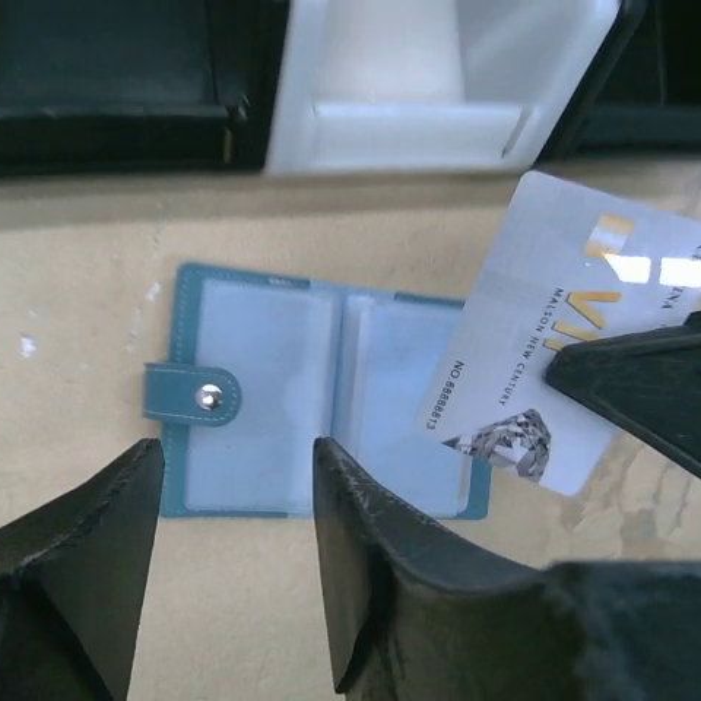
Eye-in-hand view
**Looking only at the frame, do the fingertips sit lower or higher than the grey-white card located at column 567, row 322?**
lower

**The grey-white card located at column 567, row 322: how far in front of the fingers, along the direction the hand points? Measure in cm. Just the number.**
3.3

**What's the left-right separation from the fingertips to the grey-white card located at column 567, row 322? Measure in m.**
0.094 to the right

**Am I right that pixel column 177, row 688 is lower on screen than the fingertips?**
yes

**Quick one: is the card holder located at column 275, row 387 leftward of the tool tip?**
no

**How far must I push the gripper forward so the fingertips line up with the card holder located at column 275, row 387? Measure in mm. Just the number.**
76

